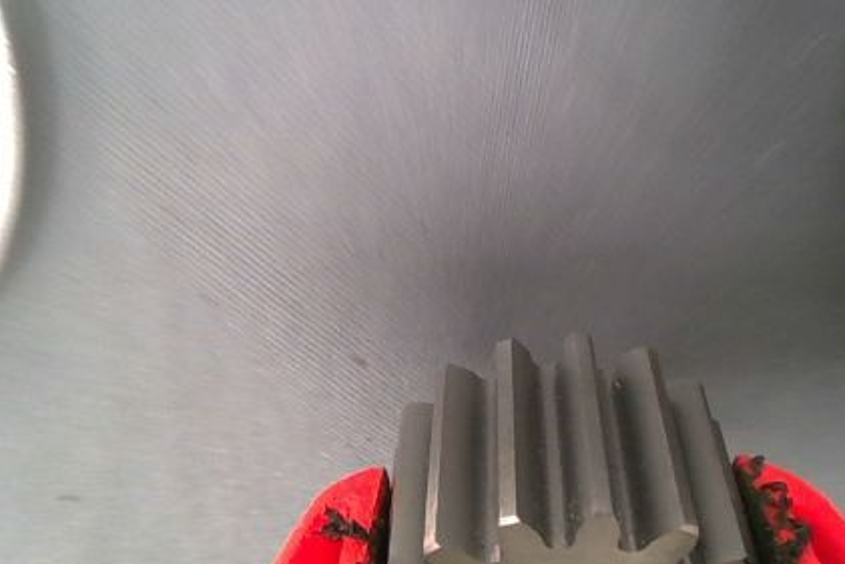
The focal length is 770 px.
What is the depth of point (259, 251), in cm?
11.3
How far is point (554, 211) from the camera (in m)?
0.110
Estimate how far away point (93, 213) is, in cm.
10.9
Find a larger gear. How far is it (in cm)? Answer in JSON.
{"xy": [569, 550], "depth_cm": 7.5}
